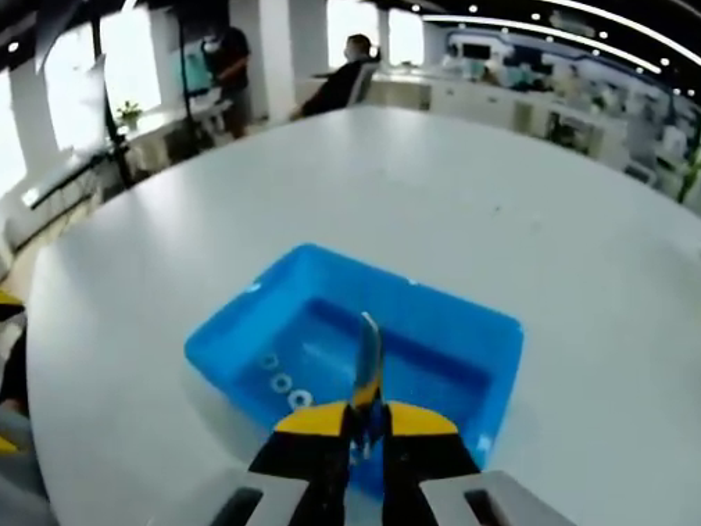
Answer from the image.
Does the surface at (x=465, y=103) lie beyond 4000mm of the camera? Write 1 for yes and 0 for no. 0
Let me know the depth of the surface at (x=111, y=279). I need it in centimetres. 28.7cm
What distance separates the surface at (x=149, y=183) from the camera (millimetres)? 540mm
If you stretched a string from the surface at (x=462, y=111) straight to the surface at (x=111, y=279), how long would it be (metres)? 2.576m
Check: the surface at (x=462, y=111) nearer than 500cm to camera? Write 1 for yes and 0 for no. 1
